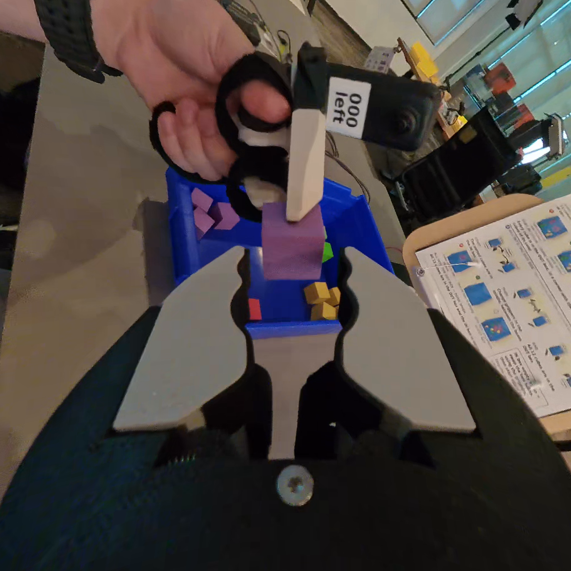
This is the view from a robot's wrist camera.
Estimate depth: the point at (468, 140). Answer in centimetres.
188.4 centimeters
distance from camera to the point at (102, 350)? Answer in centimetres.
27.2 centimeters
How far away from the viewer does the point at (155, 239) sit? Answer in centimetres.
34.3 centimeters
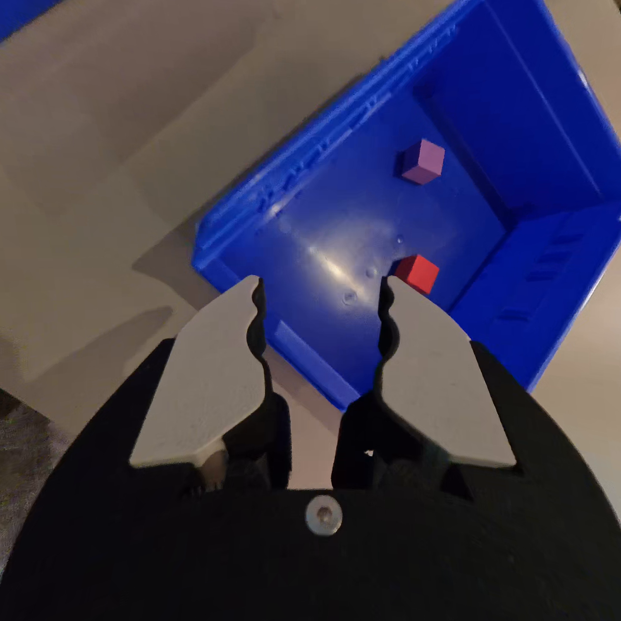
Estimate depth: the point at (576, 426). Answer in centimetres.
36.7 centimeters
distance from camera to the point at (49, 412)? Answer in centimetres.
21.2 centimeters
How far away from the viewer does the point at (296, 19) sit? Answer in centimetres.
25.5 centimeters
